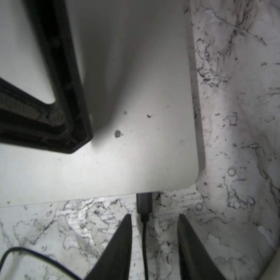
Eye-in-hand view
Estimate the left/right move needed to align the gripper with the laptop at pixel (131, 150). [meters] left by 0.016 meters
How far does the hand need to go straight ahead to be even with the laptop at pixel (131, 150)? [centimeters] 1.9 centimeters
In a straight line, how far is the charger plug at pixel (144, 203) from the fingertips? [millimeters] 14 millimeters
